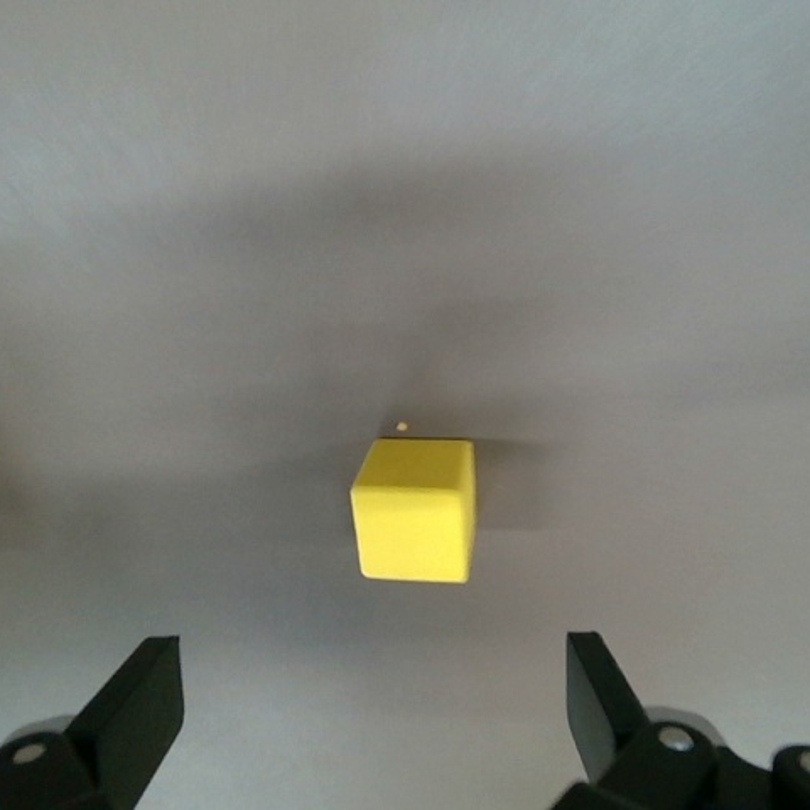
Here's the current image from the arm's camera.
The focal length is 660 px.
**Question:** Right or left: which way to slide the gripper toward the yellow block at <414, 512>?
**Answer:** right

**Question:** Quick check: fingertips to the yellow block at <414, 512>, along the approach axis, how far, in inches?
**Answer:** 5

